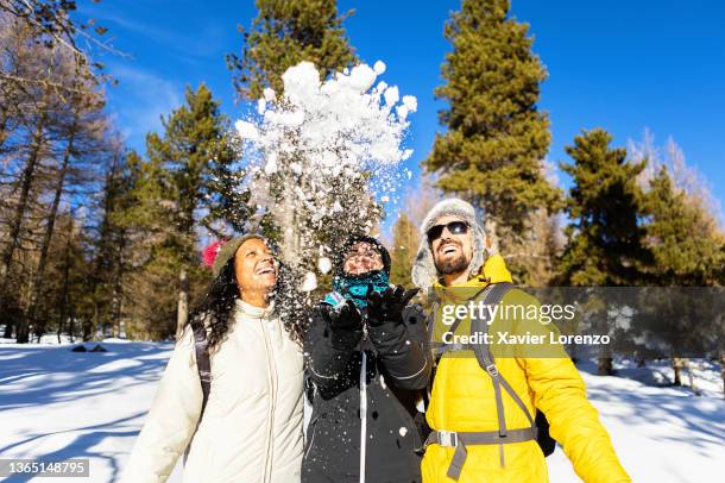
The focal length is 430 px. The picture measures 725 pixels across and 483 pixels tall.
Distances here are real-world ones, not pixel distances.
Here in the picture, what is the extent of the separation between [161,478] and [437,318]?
1.46 m

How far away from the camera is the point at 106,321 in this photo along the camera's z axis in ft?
87.4

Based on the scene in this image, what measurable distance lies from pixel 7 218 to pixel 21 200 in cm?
95

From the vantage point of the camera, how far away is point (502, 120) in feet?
53.6

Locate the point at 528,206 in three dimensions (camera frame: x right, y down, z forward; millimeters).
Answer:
(5932, -1256, 15306)

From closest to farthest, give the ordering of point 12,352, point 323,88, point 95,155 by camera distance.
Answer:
point 323,88 < point 12,352 < point 95,155

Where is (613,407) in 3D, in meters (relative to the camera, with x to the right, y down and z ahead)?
(4.91, 3.24, 8.35)

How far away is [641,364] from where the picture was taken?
21.4 m

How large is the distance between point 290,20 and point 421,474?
1497 cm

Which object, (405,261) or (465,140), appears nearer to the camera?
(465,140)

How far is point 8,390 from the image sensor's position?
23.0ft

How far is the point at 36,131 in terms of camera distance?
17.4m

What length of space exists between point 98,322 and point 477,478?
28894 mm

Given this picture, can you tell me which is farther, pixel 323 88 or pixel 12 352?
pixel 12 352

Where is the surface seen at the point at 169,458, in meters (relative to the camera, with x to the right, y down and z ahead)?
(-0.88, 0.99, 1.94)

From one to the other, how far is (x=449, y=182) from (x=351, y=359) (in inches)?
559

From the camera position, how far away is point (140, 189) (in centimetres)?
2101

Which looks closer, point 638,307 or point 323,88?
point 323,88

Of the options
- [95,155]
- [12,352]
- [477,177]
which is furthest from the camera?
[95,155]

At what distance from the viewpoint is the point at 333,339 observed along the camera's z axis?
1944mm

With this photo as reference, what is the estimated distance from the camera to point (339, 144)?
4156 millimetres

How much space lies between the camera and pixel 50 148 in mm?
17528

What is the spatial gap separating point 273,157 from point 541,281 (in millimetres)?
22838
